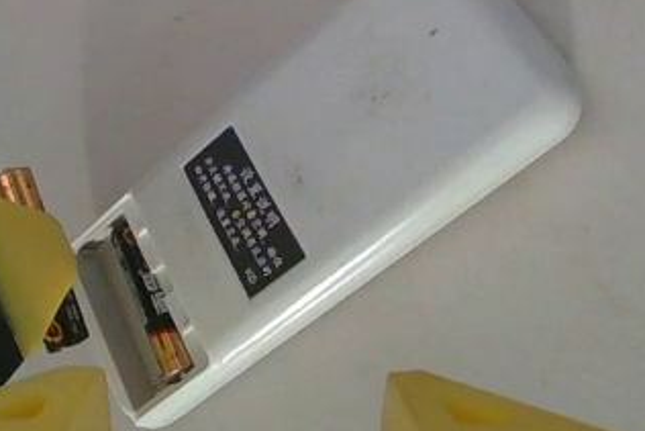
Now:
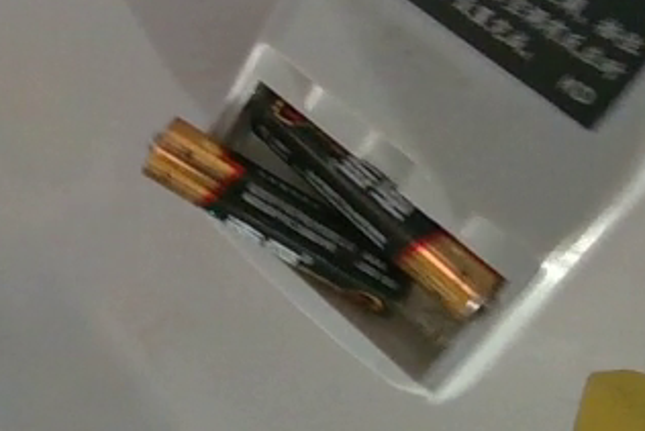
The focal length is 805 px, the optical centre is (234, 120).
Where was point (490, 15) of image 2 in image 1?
[229, 223]
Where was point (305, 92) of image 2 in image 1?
[139, 229]
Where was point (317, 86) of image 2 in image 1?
[145, 228]
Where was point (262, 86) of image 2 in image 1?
[122, 216]
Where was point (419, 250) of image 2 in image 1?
[161, 334]
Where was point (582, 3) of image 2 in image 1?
[265, 234]
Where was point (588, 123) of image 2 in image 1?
[250, 294]
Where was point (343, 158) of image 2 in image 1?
[146, 271]
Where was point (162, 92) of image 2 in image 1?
[79, 201]
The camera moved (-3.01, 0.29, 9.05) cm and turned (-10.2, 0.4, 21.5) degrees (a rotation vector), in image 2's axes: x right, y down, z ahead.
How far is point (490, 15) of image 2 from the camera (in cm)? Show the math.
Match in image 1: (229, 223)
Lens distortion: small
Corrected for the turn = (229, 223) rotated by (10.2, -0.4, -21.5) degrees = (235, 78)
Parallax in x = 235 − 490 = -255 px
Pixels from centre = 235 − 234 = 1 px
Depth = (focal length × move right − pixels from centre × move ahead) / parallax = (805 × (-3.01) − 1 × 9.05) / (-255) = (-2423.05 − 9.05) / (-255) = -2432.1 / (-255) = 9.5 cm
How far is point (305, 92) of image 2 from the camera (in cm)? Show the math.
Match in image 1: (139, 229)
Lens distortion: small
Corrected for the turn = (139, 229) rotated by (10.2, -0.4, -21.5) degrees = (154, 116)
Parallax in x = 154 − 305 = -151 px
Pixels from centre = 154 − 234 = -80 px
Depth = (focal length × move right − pixels from centre × move ahead) / parallax = (805 × (-3.01) − (-80) × 9.05) / (-151) = (-2423.05 − (-724)) / (-151) = -1699.05 / (-151) = 11.3 cm
